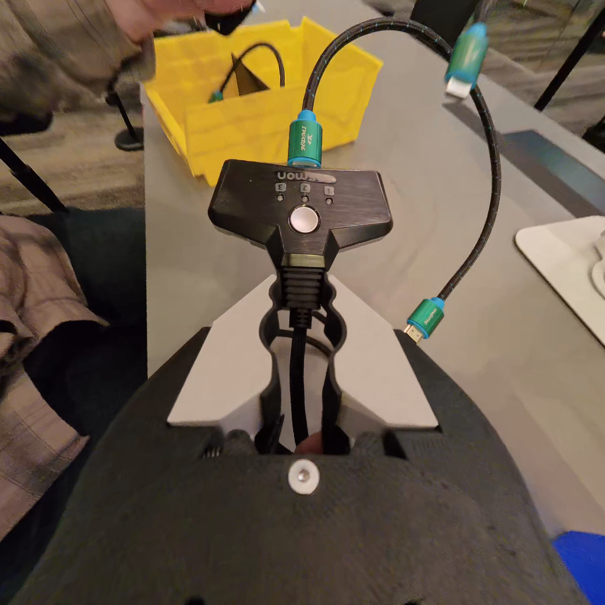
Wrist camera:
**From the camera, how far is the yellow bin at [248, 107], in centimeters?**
30.4 cm

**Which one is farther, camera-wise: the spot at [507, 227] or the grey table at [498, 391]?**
the spot at [507, 227]

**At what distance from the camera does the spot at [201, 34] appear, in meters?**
0.384 m

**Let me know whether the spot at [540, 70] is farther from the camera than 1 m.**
yes

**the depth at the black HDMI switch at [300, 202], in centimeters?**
13.3 cm

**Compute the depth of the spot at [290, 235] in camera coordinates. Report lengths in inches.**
5.1 in

